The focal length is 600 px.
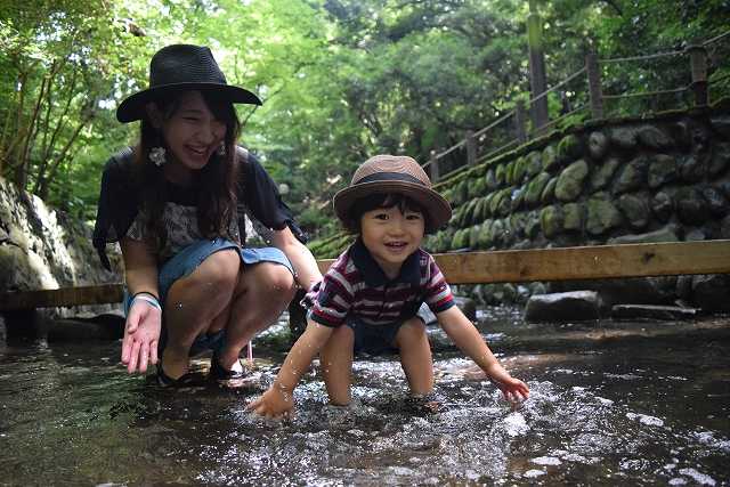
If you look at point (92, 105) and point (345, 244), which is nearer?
point (92, 105)

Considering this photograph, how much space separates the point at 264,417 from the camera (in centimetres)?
192

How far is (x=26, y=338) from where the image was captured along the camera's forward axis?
596cm

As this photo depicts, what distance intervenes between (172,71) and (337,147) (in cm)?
1772

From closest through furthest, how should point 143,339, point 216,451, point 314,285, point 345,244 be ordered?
point 216,451 < point 143,339 < point 314,285 < point 345,244

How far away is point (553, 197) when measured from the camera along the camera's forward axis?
25.4 feet

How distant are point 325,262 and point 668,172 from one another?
14.1ft

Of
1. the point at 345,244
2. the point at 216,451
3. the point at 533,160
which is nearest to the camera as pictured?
the point at 216,451

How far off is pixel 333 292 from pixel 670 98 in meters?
8.90

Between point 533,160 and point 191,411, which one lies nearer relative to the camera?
point 191,411

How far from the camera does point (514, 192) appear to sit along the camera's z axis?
8.91 meters

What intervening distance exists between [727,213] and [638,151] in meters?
1.21

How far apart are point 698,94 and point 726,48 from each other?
7.07 feet

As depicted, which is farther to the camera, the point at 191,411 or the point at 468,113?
the point at 468,113

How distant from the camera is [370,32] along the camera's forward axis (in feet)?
62.9

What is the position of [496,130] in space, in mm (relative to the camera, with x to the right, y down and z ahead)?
(3717, -3186, 17062)

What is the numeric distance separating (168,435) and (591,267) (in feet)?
9.63

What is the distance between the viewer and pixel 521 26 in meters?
16.1

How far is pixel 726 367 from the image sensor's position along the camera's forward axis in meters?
2.45

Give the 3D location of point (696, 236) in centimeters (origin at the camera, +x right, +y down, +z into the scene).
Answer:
(338, -7, 617)

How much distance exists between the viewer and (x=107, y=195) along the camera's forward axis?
8.05 ft

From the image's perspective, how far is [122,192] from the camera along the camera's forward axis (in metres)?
2.48

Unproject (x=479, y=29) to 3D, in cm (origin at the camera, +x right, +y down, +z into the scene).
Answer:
(323, -605, 1706)
